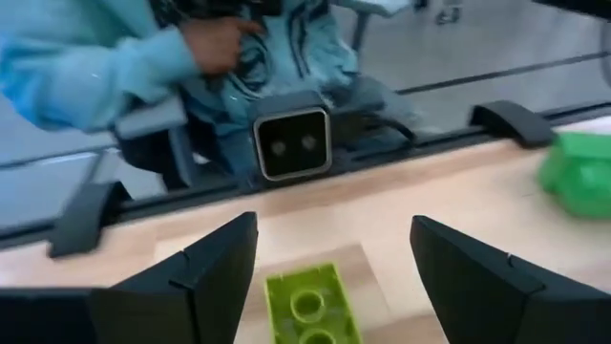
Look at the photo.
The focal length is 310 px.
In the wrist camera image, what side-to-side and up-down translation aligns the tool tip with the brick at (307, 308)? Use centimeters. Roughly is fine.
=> 1 centimetre left and 4 centimetres down.
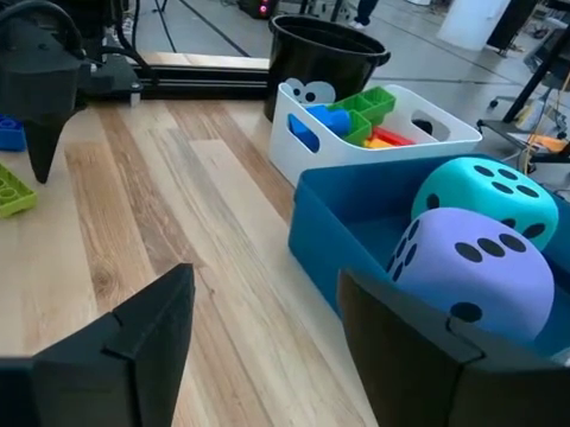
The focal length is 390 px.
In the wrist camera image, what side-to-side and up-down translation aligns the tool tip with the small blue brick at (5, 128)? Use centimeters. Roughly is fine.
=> 22 centimetres left and 1 centimetre up.
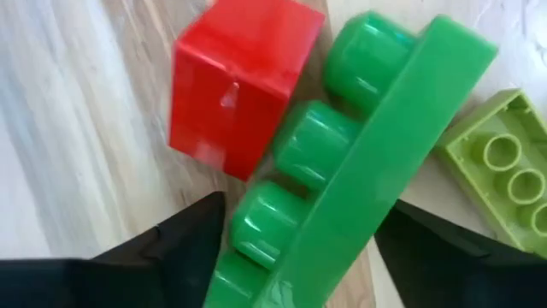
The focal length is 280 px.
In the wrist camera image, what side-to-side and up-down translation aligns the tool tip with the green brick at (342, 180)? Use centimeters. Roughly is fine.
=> 1 centimetre right and 2 centimetres up.
